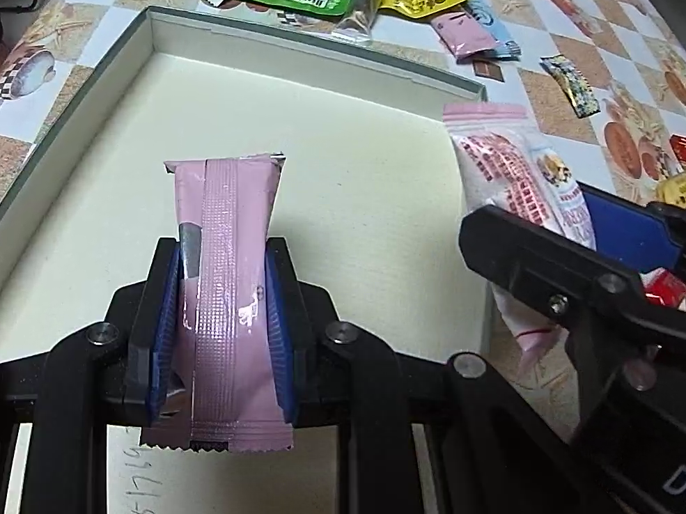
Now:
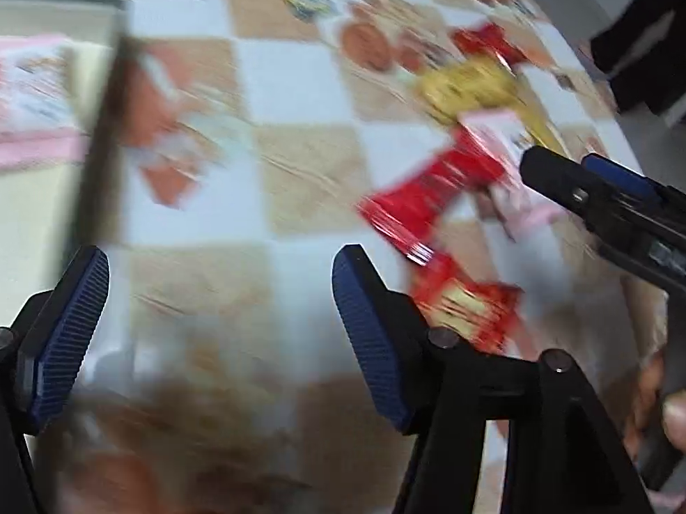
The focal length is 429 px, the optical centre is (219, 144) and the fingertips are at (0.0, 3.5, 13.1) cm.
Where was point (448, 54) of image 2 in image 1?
[670, 160]
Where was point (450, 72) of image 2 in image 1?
[678, 181]
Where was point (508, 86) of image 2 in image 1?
out of view
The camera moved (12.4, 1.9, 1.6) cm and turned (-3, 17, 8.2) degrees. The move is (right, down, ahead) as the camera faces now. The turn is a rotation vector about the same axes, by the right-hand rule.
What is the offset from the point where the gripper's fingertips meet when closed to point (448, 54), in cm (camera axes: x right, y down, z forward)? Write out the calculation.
In image 1: (670, 160)
Lens distortion: too large to triangulate
Depth by eye: about 28.5 cm
Right of the camera: about 17.3 cm
Down from the camera: about -6.8 cm
Offset = (right, down, depth) - fingertips = (17.3, -6.8, 28.5) - (0.0, 3.5, 13.1) = (17.3, -10.3, 15.4) cm
Between the fingers? no
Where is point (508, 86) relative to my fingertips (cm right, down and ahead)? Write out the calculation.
In image 1: out of view, so can't triangulate
Depth by eye: about 24.0 cm
Right of the camera: about 19.6 cm
Down from the camera: about -4.0 cm
Offset = (right, down, depth) - fingertips = (19.6, -4.0, 24.0) - (0.0, 3.5, 13.1) = (19.6, -7.5, 10.9) cm
Between the fingers? no
